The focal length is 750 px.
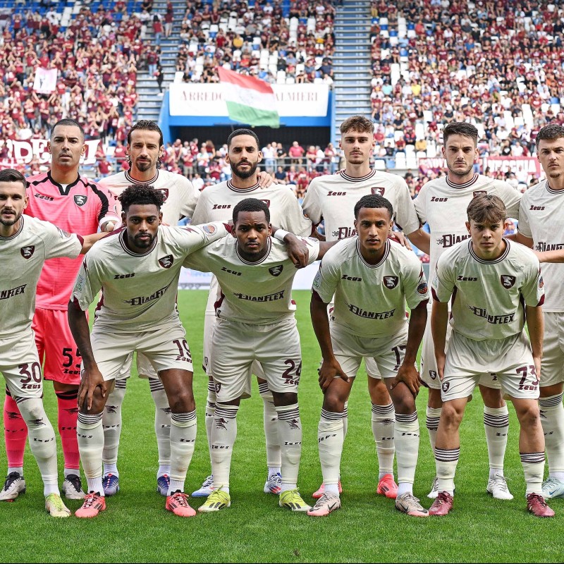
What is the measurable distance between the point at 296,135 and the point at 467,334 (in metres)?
27.8

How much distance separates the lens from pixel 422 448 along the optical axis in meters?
7.21

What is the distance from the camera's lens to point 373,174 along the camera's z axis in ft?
21.0

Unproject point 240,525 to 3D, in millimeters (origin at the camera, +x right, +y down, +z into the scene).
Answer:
(-283, 1644, 5070)

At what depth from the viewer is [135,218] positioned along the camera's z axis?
524 centimetres

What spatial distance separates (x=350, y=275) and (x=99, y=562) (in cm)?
254

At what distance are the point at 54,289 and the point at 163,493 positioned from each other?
1842 mm

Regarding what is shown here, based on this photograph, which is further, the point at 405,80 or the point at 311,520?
the point at 405,80

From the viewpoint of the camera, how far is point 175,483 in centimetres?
552

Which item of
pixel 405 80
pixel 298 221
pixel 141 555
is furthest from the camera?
pixel 405 80

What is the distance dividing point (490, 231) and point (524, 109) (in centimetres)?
2653

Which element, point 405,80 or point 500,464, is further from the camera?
point 405,80

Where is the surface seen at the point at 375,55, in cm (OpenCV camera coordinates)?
(414, -1003, 3325)

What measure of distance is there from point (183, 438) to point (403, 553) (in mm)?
1807

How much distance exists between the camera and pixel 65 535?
4.86 meters

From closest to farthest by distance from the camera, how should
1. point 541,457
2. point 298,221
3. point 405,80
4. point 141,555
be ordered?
point 141,555 → point 541,457 → point 298,221 → point 405,80

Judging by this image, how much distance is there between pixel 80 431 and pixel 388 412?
240 centimetres

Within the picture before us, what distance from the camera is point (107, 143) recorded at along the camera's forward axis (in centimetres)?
2923

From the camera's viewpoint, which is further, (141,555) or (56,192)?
(56,192)

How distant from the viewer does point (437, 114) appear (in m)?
30.0

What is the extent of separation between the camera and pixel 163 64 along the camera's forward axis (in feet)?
111

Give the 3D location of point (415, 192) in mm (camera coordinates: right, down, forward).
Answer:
(4411, -2968, 24797)

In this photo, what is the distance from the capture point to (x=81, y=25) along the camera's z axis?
3428 centimetres
